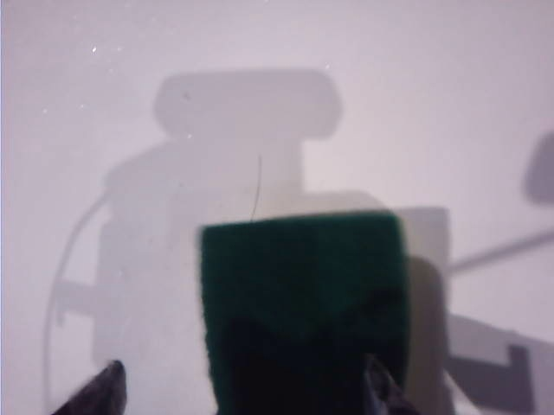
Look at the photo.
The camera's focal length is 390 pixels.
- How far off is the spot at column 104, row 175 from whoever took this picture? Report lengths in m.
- Approximately 0.201 m.
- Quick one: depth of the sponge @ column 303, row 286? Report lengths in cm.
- Approximately 13.2 cm.
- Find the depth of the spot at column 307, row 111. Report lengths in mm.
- Approximately 165 mm.
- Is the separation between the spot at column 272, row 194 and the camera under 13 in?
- Yes.
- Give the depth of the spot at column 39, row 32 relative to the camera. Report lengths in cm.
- Approximately 24.4 cm.
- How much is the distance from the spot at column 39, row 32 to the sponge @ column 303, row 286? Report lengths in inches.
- Approximately 9.3 in.
